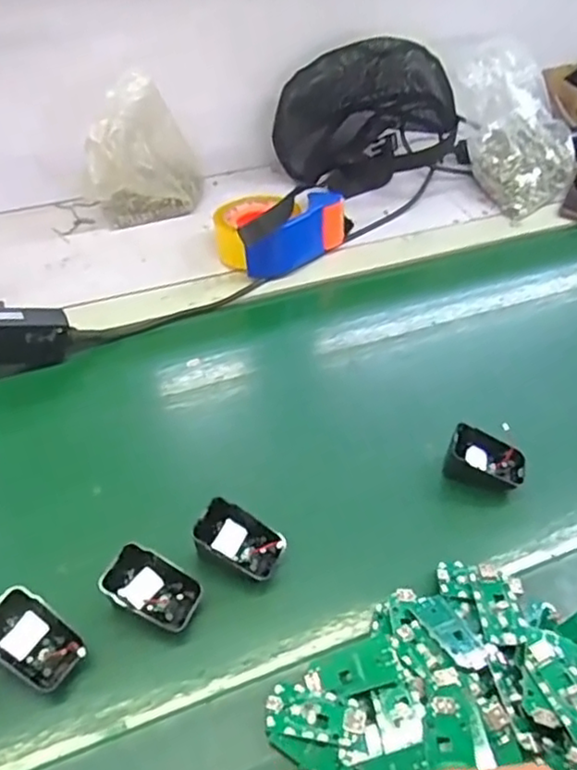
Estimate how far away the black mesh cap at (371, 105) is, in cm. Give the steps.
Edge pixels: (274, 119), (459, 119)
True size ≈ 25.1 cm
Size in the image = 459 - 274 = 185 px
Focal length ≈ 660 px
Distance from the camera = focal length · true size / size in the image = 660 · 25.1 / 185 = 89.5 cm
